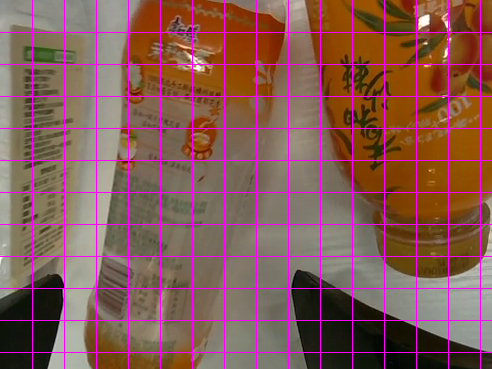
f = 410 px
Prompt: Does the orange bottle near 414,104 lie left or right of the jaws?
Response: Right

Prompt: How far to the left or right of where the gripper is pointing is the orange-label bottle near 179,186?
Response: Right 0.1 centimetres

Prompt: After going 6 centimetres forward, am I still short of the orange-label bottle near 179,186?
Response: No

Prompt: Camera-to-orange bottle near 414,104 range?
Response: ~11.1 centimetres

